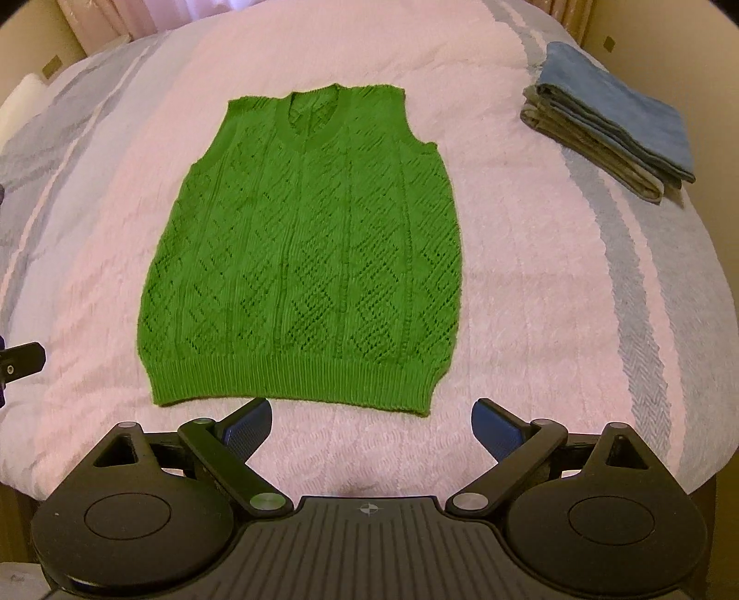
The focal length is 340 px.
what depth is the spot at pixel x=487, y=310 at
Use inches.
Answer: approx. 14.2 inches
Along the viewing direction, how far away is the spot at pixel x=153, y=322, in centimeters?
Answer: approx. 34.7 centimeters
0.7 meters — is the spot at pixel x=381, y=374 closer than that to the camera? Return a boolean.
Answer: true
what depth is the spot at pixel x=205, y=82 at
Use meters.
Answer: approx. 0.532 meters
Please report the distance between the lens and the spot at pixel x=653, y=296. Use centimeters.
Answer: approx. 36.7 centimeters
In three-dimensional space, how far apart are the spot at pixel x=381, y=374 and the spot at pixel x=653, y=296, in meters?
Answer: approx. 0.391 meters
